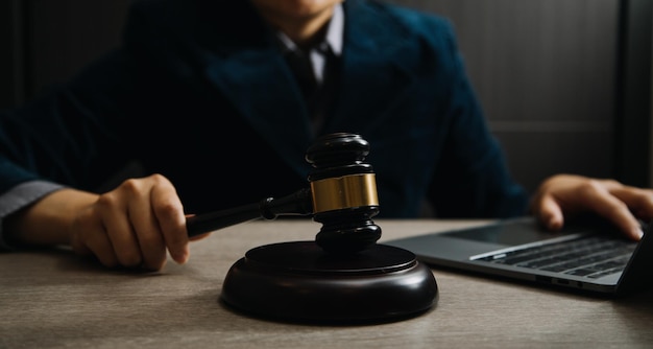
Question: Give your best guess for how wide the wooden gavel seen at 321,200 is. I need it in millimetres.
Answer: 93 millimetres

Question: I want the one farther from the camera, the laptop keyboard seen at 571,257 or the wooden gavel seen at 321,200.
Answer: The laptop keyboard

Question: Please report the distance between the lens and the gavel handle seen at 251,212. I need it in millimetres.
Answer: 838 millimetres

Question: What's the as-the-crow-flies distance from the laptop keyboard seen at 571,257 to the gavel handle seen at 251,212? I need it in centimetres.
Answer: 33 centimetres

